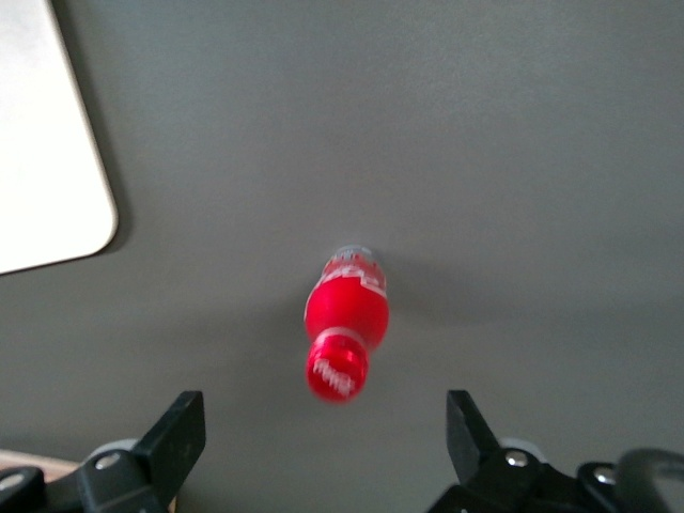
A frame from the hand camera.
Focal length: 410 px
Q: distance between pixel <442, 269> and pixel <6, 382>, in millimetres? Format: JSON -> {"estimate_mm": 415}
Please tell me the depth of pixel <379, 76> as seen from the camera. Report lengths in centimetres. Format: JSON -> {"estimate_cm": 31.9}
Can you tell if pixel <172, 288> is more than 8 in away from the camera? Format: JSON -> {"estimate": true}
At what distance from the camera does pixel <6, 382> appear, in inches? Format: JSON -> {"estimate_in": 15.1}
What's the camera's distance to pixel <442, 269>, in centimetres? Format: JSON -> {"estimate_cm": 34.5}
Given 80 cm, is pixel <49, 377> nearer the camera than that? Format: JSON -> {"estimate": true}
